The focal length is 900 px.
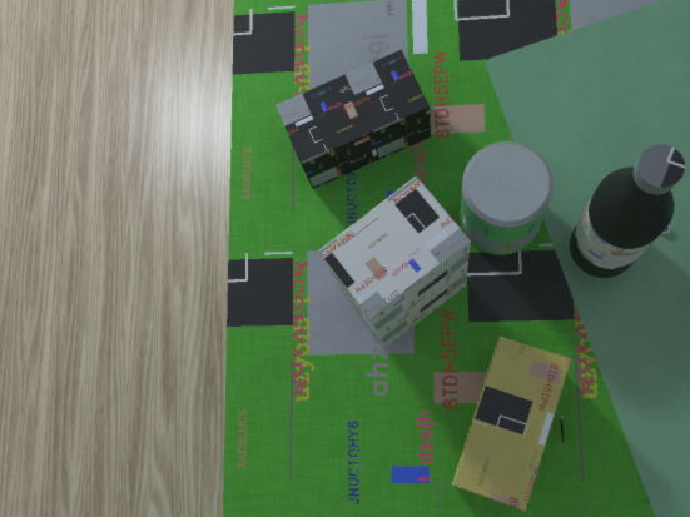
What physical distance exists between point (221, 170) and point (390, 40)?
2.248 ft

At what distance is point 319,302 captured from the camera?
85.3cm

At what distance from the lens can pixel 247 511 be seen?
2.683 ft

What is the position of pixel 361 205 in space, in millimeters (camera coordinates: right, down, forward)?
(16, -51, 870)

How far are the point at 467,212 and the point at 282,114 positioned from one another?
190 mm

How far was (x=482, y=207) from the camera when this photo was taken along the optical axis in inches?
29.25

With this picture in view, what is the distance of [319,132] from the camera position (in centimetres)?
80.7

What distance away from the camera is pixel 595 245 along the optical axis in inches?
29.42

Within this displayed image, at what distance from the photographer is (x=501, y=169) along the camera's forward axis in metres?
0.748

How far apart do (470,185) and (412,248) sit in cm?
10.6

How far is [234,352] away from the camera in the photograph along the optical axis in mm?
851

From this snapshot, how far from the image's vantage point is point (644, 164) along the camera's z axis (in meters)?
0.613

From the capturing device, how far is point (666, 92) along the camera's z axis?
86.1 centimetres

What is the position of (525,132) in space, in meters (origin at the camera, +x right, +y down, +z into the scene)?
(0.172, -0.121, 0.868)

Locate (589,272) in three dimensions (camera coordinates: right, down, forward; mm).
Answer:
(221, 13, 824)
